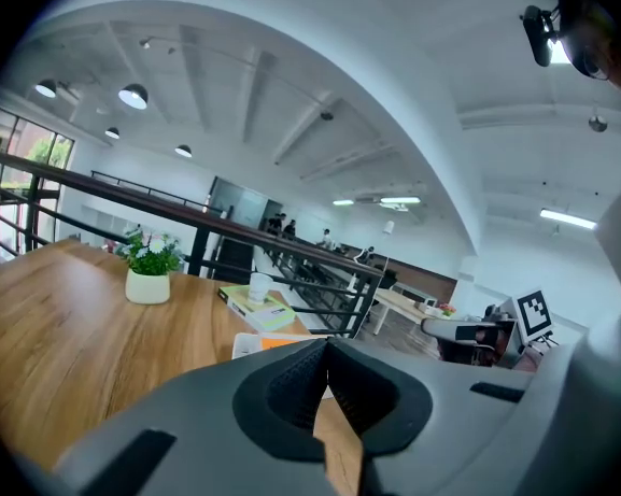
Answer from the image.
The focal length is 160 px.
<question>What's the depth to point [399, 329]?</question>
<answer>276.2 centimetres</answer>
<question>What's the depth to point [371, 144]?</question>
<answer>326.6 centimetres</answer>
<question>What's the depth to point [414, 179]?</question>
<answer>358.2 centimetres</answer>
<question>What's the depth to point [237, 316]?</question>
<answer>46.2 centimetres</answer>
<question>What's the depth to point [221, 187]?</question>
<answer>629.6 centimetres</answer>
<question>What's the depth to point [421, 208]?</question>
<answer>441.8 centimetres</answer>
